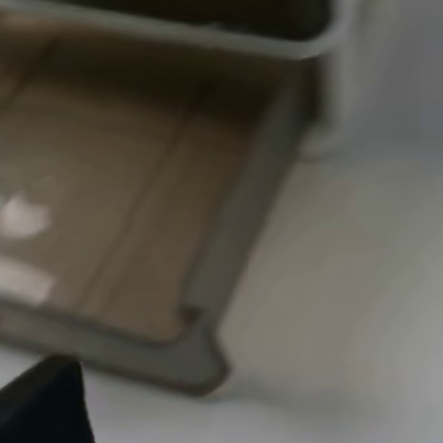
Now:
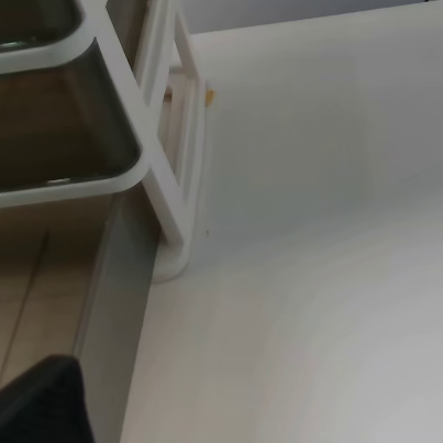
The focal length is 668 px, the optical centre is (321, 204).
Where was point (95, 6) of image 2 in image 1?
out of view
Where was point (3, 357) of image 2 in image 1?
[134, 196]
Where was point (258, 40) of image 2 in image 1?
out of view
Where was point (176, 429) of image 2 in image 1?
[280, 318]
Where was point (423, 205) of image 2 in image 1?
out of view
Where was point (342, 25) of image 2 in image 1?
out of view
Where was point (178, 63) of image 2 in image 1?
out of view
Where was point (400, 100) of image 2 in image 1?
out of view
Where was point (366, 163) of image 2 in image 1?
out of view
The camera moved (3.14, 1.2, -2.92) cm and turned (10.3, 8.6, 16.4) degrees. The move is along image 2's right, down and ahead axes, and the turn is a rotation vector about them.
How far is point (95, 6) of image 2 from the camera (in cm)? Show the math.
Same point in image 1: out of view, so can't triangulate
Depth ≈ 29.9 cm
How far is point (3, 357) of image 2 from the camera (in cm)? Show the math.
Same point in image 1: (134, 196)
Lens distortion: too large to triangulate
Depth ≈ 37.7 cm
